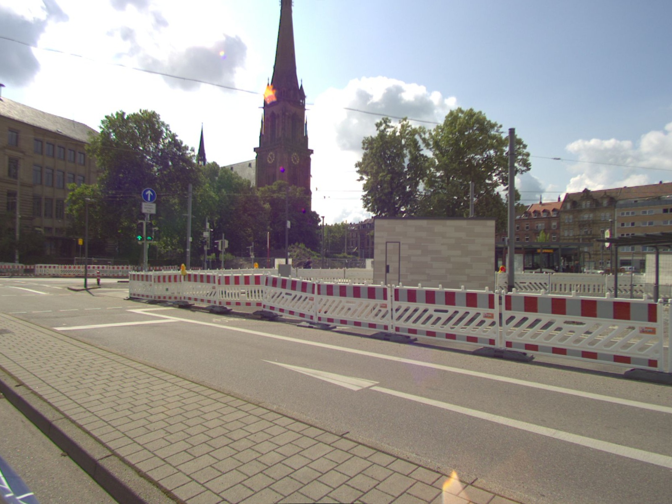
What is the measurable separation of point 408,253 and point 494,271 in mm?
2588

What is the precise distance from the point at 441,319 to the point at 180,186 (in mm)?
52256

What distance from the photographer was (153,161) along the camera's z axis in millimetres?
51822

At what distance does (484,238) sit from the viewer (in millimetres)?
12875

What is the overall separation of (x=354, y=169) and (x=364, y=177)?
188cm

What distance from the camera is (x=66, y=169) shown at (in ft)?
207

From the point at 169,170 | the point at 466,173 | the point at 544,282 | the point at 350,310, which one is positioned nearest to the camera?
the point at 350,310

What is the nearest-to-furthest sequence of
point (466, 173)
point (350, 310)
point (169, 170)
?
point (350, 310) → point (466, 173) → point (169, 170)

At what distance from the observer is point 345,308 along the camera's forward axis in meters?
15.5

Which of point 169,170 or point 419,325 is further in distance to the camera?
point 169,170

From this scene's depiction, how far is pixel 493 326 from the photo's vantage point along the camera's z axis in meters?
11.3

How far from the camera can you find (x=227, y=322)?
415 inches

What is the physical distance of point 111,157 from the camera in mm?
49275

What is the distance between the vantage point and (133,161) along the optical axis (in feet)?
164

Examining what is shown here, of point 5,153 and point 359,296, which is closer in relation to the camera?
point 359,296

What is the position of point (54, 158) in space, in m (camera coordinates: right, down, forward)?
(-41.94, -13.52, 61.24)

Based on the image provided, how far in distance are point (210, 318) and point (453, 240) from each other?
24.6 ft

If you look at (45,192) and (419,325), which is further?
(45,192)

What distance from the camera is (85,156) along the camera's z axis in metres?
66.4

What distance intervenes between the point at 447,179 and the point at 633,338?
48.4 metres

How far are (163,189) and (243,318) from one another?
46.3 m

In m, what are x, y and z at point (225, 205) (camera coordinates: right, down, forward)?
(-15.96, -6.55, 60.01)

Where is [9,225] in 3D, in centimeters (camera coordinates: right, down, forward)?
(-4330, -343, 5433)
